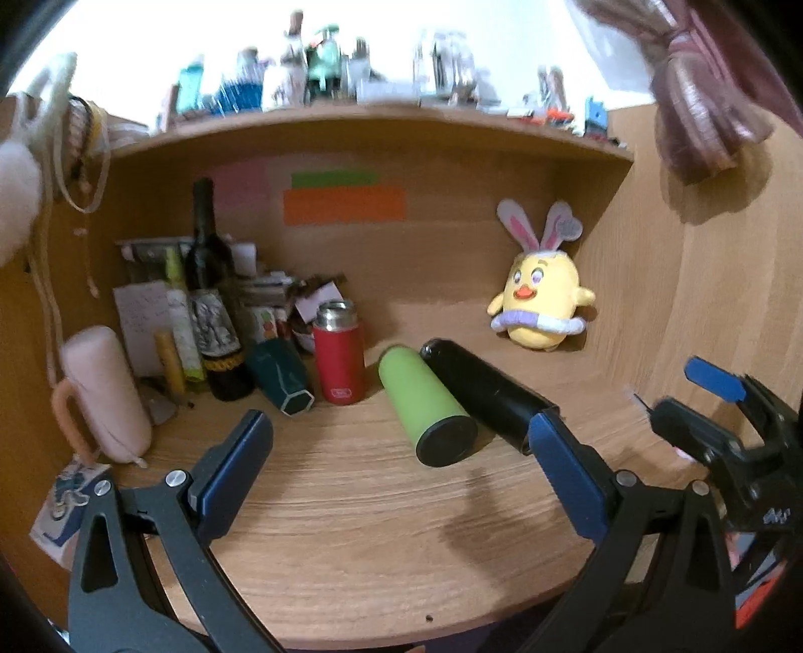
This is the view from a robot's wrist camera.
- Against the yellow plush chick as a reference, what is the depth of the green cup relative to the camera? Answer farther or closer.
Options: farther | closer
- closer
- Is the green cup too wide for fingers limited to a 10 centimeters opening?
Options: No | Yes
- No
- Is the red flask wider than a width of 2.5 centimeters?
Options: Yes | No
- Yes
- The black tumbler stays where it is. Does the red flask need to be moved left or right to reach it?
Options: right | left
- right
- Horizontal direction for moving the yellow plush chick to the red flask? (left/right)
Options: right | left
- left
